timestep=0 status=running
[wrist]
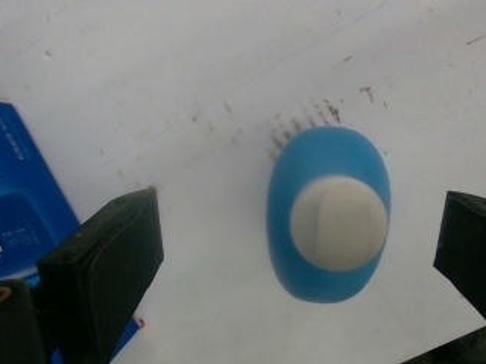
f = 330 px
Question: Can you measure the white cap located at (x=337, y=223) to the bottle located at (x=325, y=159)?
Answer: 3.4 centimeters.

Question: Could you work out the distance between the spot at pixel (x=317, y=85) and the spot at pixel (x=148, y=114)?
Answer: 15.6 centimeters.

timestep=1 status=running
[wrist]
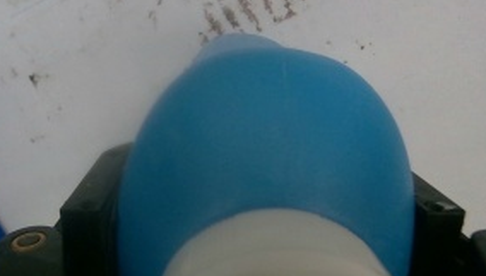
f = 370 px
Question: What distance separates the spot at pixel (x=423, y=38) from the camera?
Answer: 24.8 centimeters.

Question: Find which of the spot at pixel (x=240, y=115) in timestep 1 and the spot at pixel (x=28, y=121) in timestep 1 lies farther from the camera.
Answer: The spot at pixel (x=28, y=121) in timestep 1.

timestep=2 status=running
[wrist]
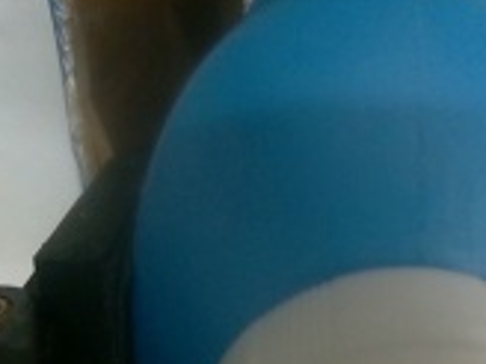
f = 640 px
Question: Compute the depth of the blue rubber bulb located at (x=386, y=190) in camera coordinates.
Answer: 6.6 centimeters.

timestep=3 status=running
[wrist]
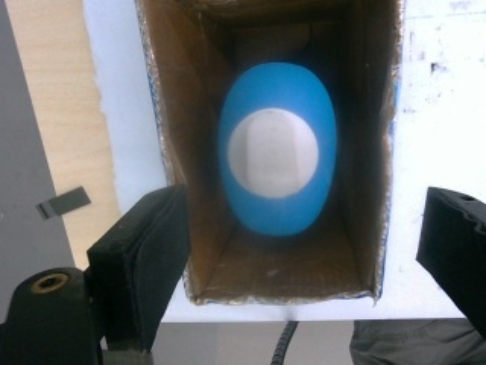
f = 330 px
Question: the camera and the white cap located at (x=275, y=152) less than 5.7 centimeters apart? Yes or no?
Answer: No.

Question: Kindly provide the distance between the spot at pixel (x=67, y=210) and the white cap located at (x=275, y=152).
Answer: 33.2 centimeters.

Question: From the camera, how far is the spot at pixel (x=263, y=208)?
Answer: 13.7 centimeters.

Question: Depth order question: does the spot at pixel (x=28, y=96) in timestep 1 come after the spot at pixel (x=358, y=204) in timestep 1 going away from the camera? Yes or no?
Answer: Yes.

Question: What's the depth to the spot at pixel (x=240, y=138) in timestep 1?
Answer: 7.2 centimeters.

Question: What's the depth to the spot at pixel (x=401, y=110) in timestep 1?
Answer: 25.9 centimeters.

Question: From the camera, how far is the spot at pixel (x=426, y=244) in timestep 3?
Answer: 9.3 centimeters.

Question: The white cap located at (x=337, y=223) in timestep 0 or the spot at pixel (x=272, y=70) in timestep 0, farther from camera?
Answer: The spot at pixel (x=272, y=70) in timestep 0.

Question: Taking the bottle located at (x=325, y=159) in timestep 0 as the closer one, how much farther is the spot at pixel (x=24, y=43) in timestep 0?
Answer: 18.8 centimeters.

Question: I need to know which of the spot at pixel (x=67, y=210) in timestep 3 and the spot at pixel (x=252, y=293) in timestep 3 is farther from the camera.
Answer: The spot at pixel (x=67, y=210) in timestep 3.

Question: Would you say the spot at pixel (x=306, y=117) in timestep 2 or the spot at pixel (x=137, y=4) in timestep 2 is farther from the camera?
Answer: The spot at pixel (x=137, y=4) in timestep 2.

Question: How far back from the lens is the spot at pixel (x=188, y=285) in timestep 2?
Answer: 7.3 centimeters.

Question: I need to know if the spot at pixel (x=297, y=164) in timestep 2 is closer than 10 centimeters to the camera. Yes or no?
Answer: Yes.

